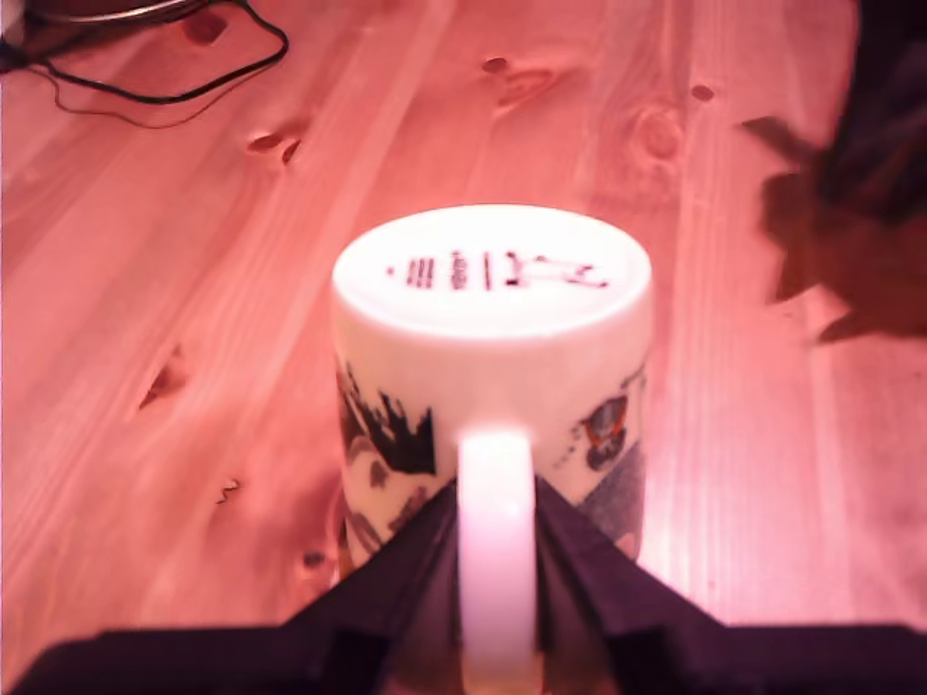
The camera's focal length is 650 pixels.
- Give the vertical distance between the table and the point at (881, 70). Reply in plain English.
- Measured up from the table, the point at (881, 70) is at 68 millimetres.
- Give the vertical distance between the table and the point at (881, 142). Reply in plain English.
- The point at (881, 142) is 46 millimetres above the table.
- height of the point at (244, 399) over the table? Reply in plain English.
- Relative to the table, the height of the point at (244, 399) is 0 millimetres.
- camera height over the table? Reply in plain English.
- The camera is 200 millimetres above the table.
